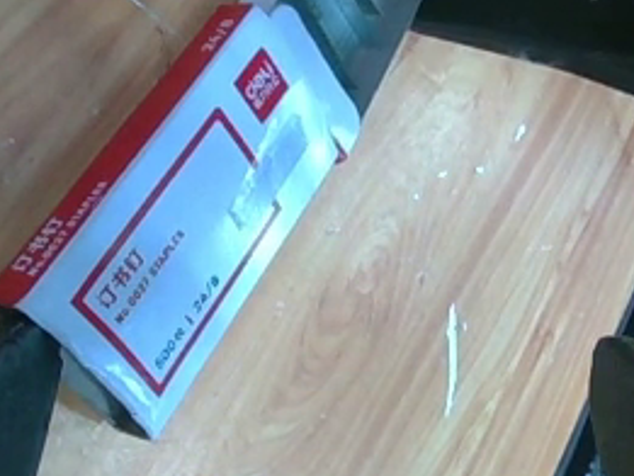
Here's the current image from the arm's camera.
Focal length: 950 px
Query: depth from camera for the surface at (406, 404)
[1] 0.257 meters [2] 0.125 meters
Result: [1] 0.257 meters
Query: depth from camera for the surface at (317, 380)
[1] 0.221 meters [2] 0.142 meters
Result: [1] 0.221 meters
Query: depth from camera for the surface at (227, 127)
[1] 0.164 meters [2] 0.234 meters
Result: [1] 0.164 meters
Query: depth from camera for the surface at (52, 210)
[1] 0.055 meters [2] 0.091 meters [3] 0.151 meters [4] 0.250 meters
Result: [3] 0.151 meters
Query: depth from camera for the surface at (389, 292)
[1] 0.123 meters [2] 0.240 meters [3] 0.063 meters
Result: [2] 0.240 meters
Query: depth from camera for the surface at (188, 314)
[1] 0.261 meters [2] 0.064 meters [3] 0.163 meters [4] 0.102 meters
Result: [3] 0.163 meters
